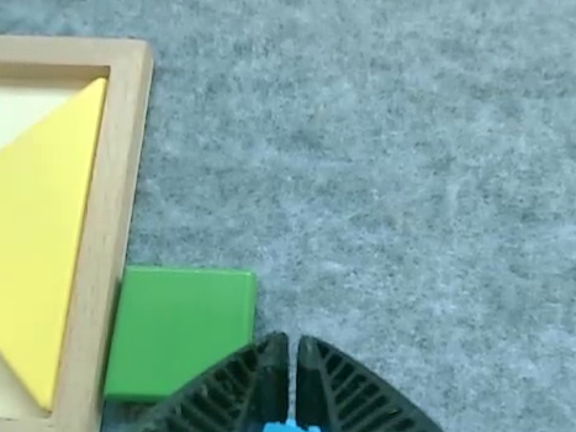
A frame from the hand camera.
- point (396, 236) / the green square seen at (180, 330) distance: 7 centimetres
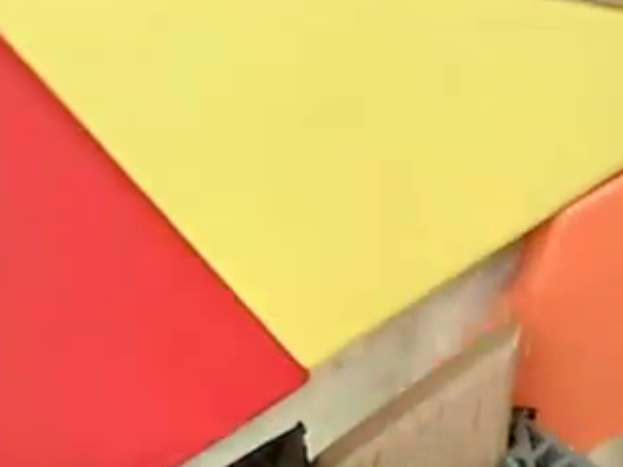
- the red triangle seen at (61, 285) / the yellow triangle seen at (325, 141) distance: 4 centimetres
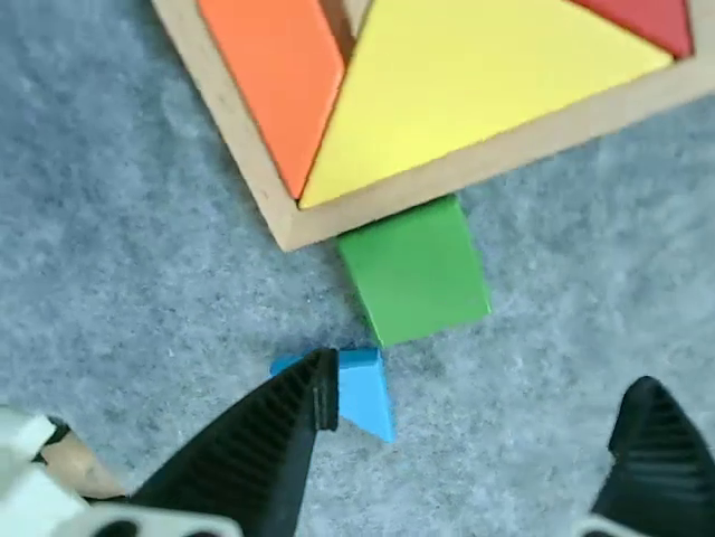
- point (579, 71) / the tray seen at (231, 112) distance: 8 centimetres
